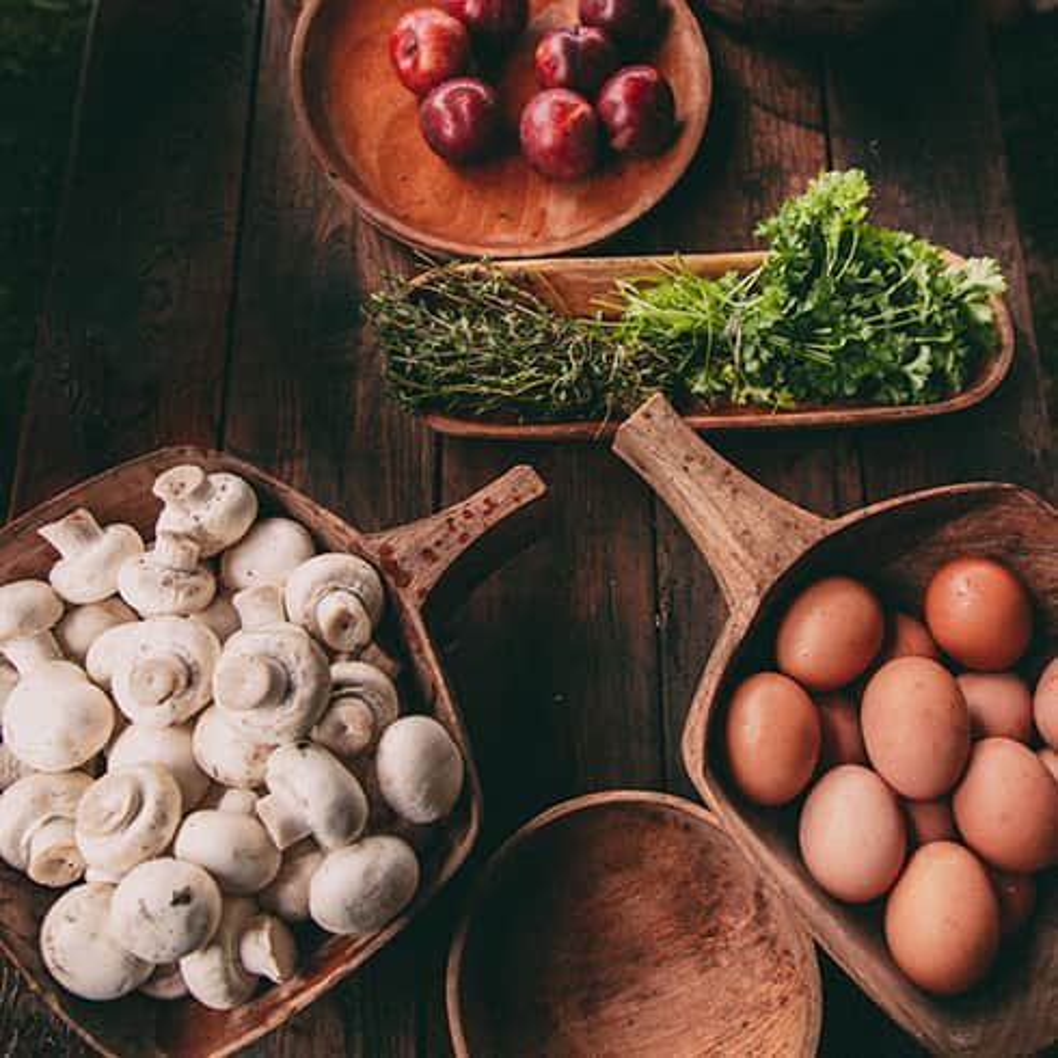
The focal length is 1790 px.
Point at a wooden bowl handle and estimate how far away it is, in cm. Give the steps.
Location: (717, 504)
Edge pixels: (631, 417), (782, 571)
Size in the image = sqrt((782 - 631)^2 + (571 - 417)^2) = 216 px
Actual size ≈ 8.4 cm
Depth = focal length * actual size / size in the image = 1790 * 8.4 / 216 = 69.6 cm
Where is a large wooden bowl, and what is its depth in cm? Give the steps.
Location: (599, 286)
Edge pixels: (426, 415), (1005, 376)
Size in the image = sqrt((1005 - 426)^2 + (415 - 376)^2) = 580 px
Actual size ≈ 25.6 cm
Depth = focal length * actual size / size in the image = 1790 * 25.6 / 580 = 79.0 cm
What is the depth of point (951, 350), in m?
0.76
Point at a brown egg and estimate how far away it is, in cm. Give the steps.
Location: (944, 918)
Edge pixels: (942, 843), (944, 994)
Size in the image = sqrt((944 - 942)^2 + (994 - 843)^2) = 151 px
Actual size ≈ 5.6 cm
Depth = focal length * actual size / size in the image = 1790 * 5.6 / 151 = 66.4 cm
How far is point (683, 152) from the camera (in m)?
0.82
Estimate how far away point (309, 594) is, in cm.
67.3
